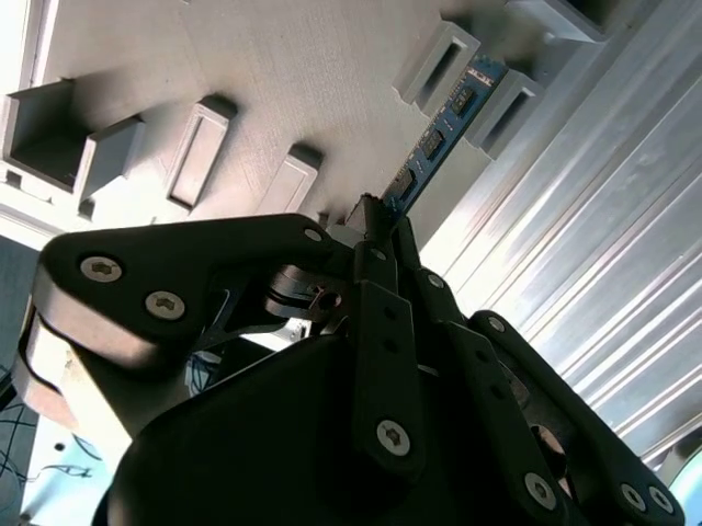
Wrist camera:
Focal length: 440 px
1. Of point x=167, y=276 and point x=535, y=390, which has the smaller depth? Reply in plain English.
Point x=167, y=276 is closer.
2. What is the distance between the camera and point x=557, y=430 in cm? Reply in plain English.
The camera is 10.0 cm from point x=557, y=430.
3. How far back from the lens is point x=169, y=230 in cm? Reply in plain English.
About 9.4 cm from the camera.
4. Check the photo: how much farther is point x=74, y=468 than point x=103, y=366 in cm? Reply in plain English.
Something like 150.4 cm.
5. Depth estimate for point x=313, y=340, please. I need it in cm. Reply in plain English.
Close to 8.9 cm.
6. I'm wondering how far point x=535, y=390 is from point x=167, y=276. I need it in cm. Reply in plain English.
Looks like 8.9 cm.
